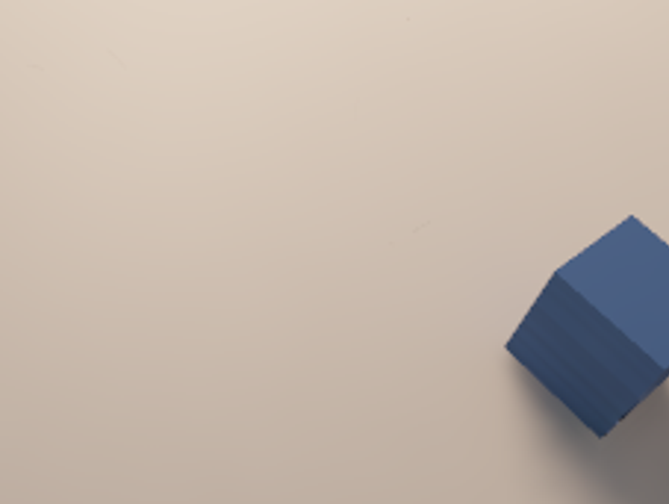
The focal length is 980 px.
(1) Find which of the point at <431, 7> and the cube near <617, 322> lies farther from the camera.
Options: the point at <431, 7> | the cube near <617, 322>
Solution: the point at <431, 7>
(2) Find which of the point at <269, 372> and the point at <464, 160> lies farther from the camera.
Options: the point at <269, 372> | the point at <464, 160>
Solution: the point at <464, 160>
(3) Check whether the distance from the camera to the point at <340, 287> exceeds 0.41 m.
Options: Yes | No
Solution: No
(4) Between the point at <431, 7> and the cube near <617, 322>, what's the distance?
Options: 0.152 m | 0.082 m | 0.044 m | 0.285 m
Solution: 0.152 m
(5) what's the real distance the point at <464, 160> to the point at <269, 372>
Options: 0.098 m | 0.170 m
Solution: 0.098 m
